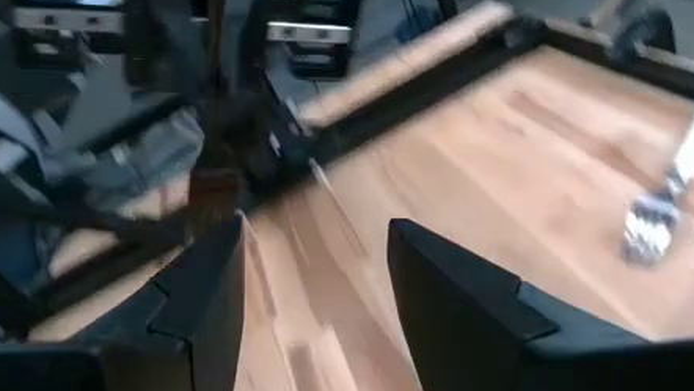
my fingertips and the fork: how far apart? Round it. Reply in plain English.
Answer:
My estimate: 37cm.
